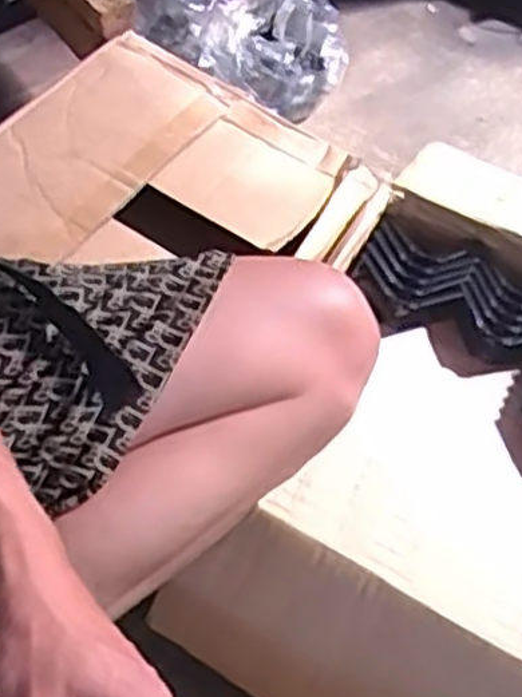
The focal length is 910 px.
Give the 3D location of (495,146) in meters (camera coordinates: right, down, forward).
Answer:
(0.257, -0.222, 1.003)

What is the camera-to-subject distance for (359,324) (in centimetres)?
57.3

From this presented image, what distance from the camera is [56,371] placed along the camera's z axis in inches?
19.74

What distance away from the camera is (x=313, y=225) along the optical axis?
76.9 centimetres

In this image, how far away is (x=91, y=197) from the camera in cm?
73.4

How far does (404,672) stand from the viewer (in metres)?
0.590

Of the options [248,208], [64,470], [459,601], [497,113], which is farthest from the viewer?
[497,113]

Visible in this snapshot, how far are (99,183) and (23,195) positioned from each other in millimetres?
63

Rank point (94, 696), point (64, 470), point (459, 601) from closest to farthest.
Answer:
point (94, 696), point (64, 470), point (459, 601)

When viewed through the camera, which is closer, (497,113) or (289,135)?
(289,135)

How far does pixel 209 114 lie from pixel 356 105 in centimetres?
25.1

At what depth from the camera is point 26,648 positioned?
401mm

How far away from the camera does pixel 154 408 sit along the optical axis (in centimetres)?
51.3

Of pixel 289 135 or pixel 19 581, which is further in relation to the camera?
pixel 289 135

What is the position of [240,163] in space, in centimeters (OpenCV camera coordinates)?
(-1.8, -16.0, 78.3)

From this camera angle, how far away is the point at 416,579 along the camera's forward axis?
65.0 cm

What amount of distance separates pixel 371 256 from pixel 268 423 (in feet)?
0.950

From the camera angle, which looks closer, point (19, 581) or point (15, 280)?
point (19, 581)

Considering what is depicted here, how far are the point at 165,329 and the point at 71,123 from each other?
1.095 ft

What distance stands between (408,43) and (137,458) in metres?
0.738

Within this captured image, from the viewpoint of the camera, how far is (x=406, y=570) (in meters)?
0.652

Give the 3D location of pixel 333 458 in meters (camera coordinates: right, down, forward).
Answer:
(0.053, 0.080, 0.686)

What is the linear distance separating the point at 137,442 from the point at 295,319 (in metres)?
0.121
